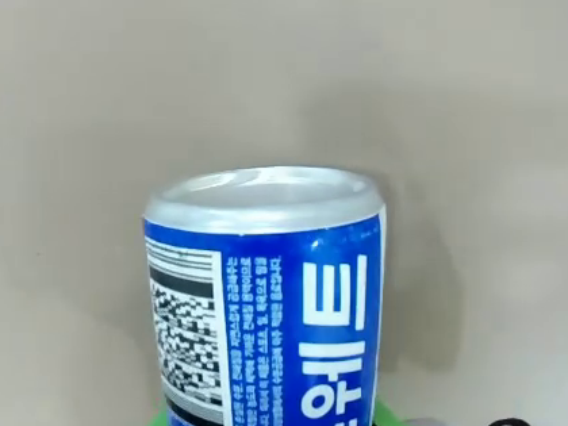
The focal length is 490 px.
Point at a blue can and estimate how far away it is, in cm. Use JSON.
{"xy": [265, 257], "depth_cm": 8.2}
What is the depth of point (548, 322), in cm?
12.6
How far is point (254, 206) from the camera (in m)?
0.09
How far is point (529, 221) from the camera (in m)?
0.12
